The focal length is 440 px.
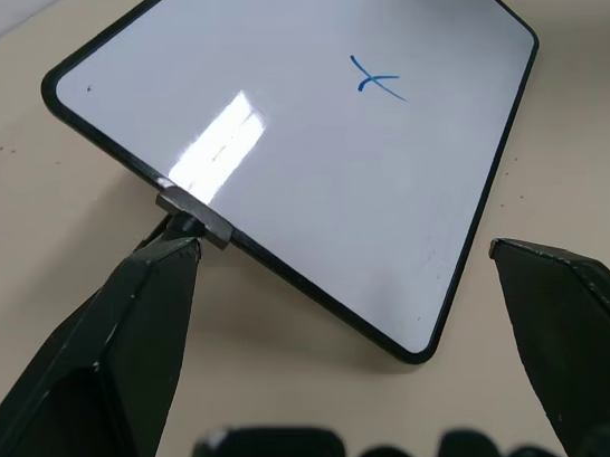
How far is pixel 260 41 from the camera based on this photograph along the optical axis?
0.21 m

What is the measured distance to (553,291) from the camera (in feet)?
0.26

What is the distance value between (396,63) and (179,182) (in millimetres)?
150

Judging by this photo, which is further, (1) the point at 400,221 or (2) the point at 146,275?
(1) the point at 400,221

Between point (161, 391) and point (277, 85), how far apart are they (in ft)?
0.54

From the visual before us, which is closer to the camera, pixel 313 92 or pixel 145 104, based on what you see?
pixel 145 104

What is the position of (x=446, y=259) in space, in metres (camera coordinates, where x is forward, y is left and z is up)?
(0.219, -0.071, -0.016)

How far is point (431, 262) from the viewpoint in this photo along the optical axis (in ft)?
0.71

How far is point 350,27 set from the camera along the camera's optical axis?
24.5 cm

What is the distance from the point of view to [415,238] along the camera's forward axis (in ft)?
0.71

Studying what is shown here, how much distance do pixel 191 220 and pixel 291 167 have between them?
5.5 cm

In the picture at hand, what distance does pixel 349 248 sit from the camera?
199mm

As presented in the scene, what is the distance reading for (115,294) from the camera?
69mm

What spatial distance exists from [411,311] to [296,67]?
0.13m

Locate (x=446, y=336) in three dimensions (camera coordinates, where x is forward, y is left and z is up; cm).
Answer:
(20.6, -6.6, -5.1)

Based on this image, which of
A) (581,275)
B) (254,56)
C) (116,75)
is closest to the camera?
(581,275)

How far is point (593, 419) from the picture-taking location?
2.70 inches

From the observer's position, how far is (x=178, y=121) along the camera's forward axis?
0.18 meters

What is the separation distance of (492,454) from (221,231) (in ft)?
0.44

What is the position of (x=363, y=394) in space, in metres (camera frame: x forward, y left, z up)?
(0.196, -0.026, -0.074)

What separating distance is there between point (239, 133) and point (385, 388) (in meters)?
0.13

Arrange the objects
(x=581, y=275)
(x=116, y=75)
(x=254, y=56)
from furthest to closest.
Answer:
(x=254, y=56) → (x=116, y=75) → (x=581, y=275)

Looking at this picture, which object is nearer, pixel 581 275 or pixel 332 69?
pixel 581 275
